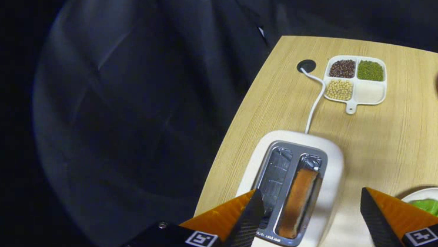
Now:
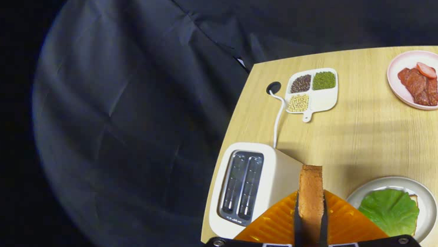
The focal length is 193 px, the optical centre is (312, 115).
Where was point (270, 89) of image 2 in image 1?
[301, 67]
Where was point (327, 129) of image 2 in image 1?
[372, 126]
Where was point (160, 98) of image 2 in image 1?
[162, 57]
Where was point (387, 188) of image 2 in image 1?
[427, 198]
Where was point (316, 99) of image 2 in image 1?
[361, 90]
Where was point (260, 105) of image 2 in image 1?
[287, 82]
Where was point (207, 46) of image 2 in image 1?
[231, 7]
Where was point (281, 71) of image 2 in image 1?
[317, 49]
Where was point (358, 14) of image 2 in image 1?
[414, 11]
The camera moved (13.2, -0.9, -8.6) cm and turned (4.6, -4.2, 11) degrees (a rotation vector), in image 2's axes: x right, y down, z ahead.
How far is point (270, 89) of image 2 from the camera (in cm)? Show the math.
Match in image 1: (301, 67)
Lens distortion: too large to triangulate
Depth: about 65.7 cm
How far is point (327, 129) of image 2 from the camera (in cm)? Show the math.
Match in image 1: (372, 126)
Lens distortion: small
With the camera's turn undone = (372, 126) rotated by (-4.6, 4.2, -11) degrees = (391, 129)
Disparity in x = 391 - 327 = 64 px
Pixels from centre = 391 - 312 = 79 px
Depth = (focal length * move right - pixels from centre * move ahead) / disparity = (193 * 13.2 - 79 * (-8.6)) / 64 = (2547.6 - (-679.4)) / 64 = 3227 / 64 = 50.4 cm
